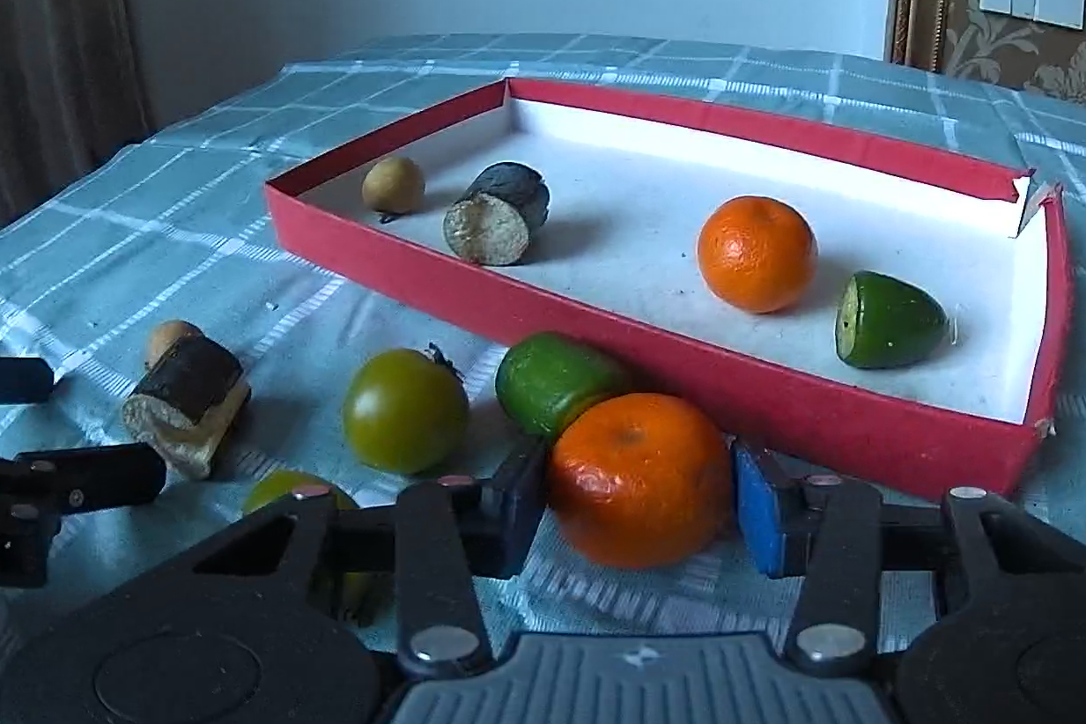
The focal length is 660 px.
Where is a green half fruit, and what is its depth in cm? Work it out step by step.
Position in the image: (888, 320)
Edges: (894, 277), (894, 369)
Apparent span = 369 - 277 = 92 px
Physical span: about 3.0 cm
Depth = focal length * physical span / apparent span = 660 * 3.0 / 92 = 21.5 cm
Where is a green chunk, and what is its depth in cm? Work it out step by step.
Position in the image: (553, 381)
Edges: (505, 412), (599, 350)
Apparent span = sqrt((599 - 505)^2 + (412 - 350)^2) = 113 px
Physical span: about 3.2 cm
Depth = focal length * physical span / apparent span = 660 * 3.2 / 113 = 18.7 cm
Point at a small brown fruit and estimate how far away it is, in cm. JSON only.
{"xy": [392, 182], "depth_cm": 29.4}
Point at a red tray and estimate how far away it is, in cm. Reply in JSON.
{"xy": [831, 414], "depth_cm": 16.4}
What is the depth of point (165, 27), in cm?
85.1
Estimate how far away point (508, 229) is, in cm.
25.7
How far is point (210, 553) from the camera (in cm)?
6.6
